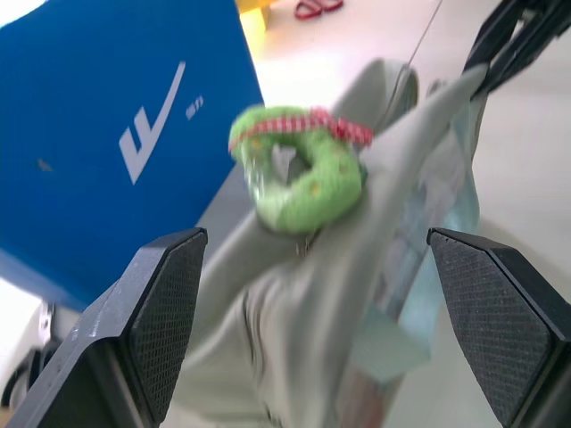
### Please give distance of the point at (x=552, y=269) from the keychain at pixel (x=300, y=169). Give it in millimeters. Leave out the unit.
220

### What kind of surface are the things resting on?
They are on a plain white surface, like a tabletop.

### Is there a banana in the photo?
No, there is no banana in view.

### Of the point at (x=77, y=270) and the point at (x=384, y=177), which lies nearer to the camera?
point at (x=384, y=177)

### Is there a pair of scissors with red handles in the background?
Yes, near the top.

### ok so the point at (x=378, y=138) and the point at (x=177, y=295), which one is further away from the camera in this shot
point at (x=378, y=138)

### Tell me: the keychain at pixel (x=300, y=169) or the point at (x=116, y=304), which is nearer the camera?
point at (x=116, y=304)

